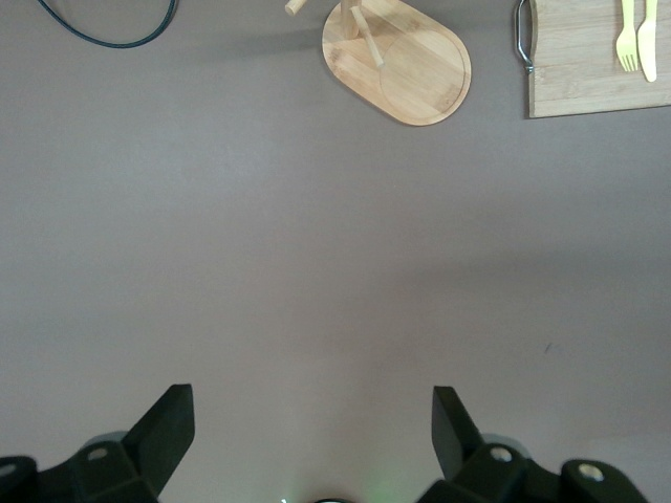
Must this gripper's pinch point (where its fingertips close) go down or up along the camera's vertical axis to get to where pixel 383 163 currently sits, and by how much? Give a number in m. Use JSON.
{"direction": "up", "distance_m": 0.198}

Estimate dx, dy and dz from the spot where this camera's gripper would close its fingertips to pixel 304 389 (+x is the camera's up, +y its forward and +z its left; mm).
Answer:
(-157, 503, 46)

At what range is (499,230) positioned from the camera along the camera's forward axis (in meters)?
0.616

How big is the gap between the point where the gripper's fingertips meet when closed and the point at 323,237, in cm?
46.4

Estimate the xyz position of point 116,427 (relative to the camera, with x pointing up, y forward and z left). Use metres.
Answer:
(-0.291, 0.684, 0.377)

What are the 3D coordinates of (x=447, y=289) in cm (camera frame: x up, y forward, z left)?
(-5.3, 63.4, -16.9)

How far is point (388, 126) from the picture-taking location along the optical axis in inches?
23.15

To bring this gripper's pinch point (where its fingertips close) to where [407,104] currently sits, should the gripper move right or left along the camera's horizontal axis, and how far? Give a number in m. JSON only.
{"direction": "right", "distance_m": 0.107}

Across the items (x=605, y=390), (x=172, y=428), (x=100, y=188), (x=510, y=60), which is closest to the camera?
(x=172, y=428)

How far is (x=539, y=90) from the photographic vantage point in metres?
0.561

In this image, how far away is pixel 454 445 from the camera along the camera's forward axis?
12.0 centimetres

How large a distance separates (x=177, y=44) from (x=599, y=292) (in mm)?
732

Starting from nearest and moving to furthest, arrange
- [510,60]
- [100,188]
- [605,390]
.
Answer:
1. [510,60]
2. [100,188]
3. [605,390]

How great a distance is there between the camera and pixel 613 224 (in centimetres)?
61.3

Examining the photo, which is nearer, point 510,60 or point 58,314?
point 510,60

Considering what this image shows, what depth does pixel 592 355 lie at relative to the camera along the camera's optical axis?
2.143 feet

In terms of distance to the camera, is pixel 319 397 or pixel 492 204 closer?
pixel 492 204

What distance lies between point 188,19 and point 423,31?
32.7cm

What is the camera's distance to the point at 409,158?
59.7 centimetres

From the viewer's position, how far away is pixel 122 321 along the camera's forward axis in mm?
647

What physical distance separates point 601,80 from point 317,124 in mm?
400

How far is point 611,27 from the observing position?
545mm

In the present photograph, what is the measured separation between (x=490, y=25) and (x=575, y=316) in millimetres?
456

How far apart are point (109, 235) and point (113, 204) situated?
4.8 centimetres

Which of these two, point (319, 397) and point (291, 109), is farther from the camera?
point (319, 397)

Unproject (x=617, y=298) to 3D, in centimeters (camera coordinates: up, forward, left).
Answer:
(-6.6, 63.5, -43.8)

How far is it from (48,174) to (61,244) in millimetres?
107
